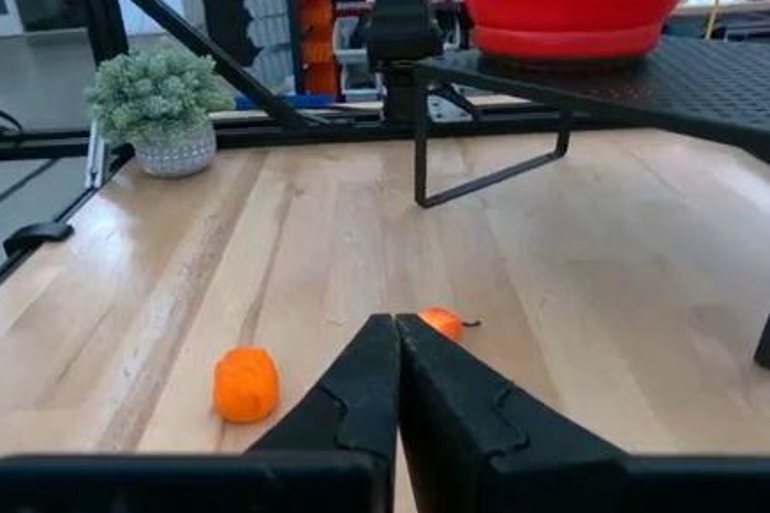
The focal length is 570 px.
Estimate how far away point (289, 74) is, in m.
2.912
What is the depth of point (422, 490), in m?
0.083
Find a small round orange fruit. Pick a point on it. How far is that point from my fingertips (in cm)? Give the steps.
Where the fingertips would meet: pixel (390, 337), depth ≈ 10.9 cm
Small round orange fruit: pixel (245, 394), depth ≈ 31.0 cm
Ahead = object depth - fingertip depth = 31.0 - 10.9 = 20.1 cm
Right of the fingertips ≈ -5.9 cm
Down from the fingertips ≈ 6.5 cm
Straight-line distance = √(ahead² + right² + down²) = √(20.1² + (-5.9)² + 6.5²) = 21.9 cm
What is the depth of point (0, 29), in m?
5.051
